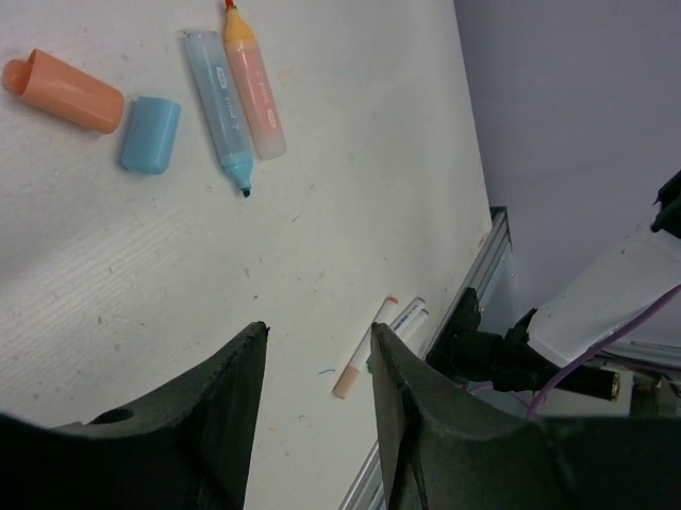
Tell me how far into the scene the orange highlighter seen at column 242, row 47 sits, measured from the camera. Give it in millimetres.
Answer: The orange highlighter seen at column 242, row 47 sits about 265 millimetres away.
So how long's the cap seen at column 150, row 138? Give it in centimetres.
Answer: Estimated 4 centimetres.
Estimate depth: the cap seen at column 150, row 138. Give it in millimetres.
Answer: It's 217 millimetres away.
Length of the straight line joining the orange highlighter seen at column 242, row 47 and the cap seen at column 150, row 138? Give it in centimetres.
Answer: It's about 9 centimetres.
